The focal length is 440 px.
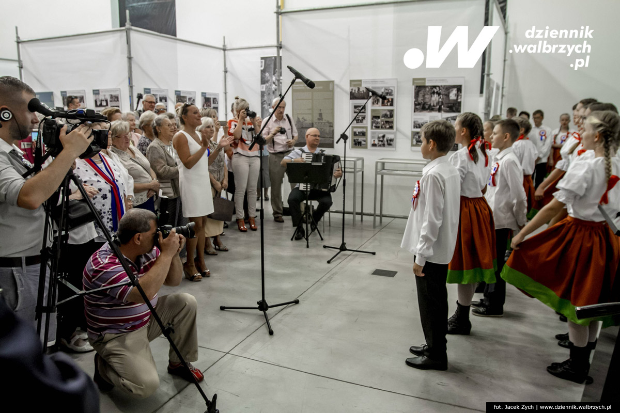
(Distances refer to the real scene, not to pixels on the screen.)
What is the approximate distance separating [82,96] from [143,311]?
6.09m

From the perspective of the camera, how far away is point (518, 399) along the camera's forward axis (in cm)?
241

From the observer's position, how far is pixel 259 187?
6984 mm

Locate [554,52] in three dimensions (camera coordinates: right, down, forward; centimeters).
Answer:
(471, -296, 838)

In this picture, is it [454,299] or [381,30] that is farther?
[381,30]

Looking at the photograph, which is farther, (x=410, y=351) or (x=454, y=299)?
(x=454, y=299)

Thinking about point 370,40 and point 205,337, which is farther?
point 370,40

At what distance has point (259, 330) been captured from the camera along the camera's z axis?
3256 millimetres

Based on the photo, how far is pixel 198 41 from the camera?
10.9 metres

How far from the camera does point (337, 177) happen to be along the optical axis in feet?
19.2

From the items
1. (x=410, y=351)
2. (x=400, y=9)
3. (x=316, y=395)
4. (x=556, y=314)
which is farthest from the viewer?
(x=400, y=9)

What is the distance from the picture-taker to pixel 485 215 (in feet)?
10.3

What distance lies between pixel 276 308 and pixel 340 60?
429 centimetres

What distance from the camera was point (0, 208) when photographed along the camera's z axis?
1971 mm

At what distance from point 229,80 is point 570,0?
23.0 ft

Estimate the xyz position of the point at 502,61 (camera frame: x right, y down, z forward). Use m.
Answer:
(3.55, -2.68, 8.04)

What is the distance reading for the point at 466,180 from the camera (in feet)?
10.2

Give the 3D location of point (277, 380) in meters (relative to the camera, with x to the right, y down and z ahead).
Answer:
(-0.20, 1.04, 2.60)

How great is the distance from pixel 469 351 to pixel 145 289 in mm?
2122

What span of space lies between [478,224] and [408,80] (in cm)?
374

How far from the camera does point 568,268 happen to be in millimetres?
2545

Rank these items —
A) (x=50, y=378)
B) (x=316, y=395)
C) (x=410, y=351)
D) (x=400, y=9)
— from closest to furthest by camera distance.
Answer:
(x=50, y=378) < (x=316, y=395) < (x=410, y=351) < (x=400, y=9)

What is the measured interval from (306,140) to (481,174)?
311 cm
